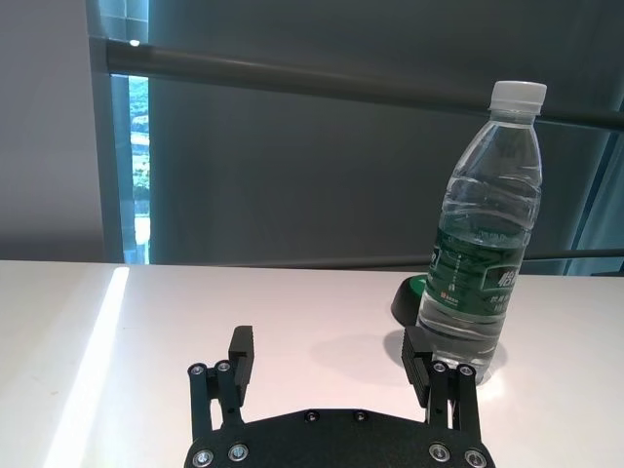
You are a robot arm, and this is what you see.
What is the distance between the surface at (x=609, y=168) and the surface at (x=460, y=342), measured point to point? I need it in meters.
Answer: ~1.229 m
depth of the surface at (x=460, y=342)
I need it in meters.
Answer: ~0.286 m
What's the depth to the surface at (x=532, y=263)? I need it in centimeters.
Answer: ~113.6 cm
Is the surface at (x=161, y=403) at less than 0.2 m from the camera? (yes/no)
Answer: no
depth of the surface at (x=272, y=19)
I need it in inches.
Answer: ~30.6 in
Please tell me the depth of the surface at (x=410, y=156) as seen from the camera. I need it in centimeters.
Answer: ~97.9 cm
